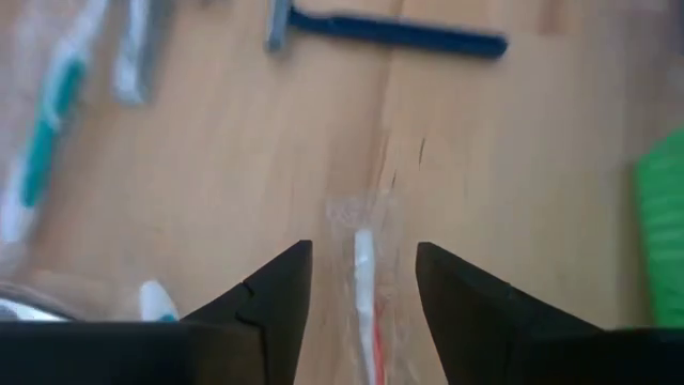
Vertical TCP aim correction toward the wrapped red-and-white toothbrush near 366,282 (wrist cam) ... down
